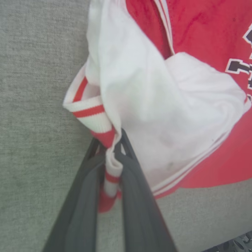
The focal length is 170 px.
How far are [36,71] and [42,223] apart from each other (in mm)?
104

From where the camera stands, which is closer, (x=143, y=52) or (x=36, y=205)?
(x=143, y=52)

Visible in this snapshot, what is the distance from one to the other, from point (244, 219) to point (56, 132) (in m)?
0.24

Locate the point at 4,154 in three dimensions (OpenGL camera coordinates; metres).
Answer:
(-0.076, -0.018, -0.102)

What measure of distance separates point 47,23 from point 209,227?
24.0 centimetres

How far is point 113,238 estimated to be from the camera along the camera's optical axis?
140 millimetres

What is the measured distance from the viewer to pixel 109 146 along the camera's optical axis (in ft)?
0.28

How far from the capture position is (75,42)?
0.382 ft

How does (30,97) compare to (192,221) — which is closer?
(30,97)

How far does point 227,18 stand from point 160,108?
13.8cm

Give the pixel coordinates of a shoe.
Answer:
(250, 241)

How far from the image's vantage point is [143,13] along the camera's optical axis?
0.421 ft

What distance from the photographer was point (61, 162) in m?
0.12

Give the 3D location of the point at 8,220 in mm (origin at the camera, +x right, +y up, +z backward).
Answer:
(-76, -62, -107)

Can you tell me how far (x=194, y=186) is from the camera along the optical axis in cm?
16.8

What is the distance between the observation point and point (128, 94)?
3.36 inches

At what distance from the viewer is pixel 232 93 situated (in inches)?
4.69

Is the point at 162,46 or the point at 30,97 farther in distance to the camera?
the point at 162,46
